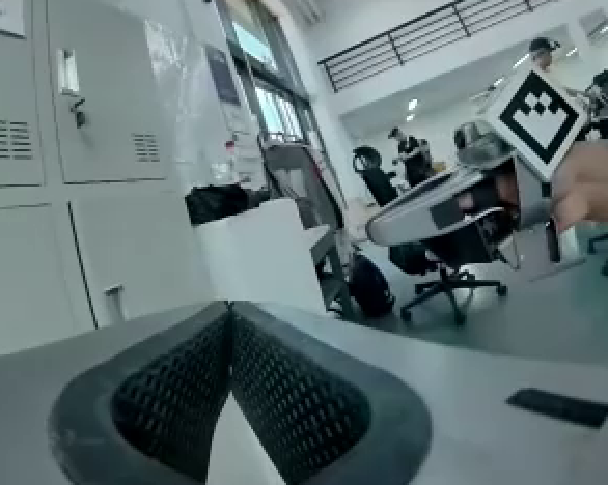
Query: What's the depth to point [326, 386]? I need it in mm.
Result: 80 millimetres
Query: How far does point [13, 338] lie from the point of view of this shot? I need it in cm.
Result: 30.5 centimetres
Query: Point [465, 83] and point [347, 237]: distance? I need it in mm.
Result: 5484 millimetres
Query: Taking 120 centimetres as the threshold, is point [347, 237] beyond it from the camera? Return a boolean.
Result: true
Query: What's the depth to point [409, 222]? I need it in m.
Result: 0.264 metres
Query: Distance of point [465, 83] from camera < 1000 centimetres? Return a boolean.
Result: true
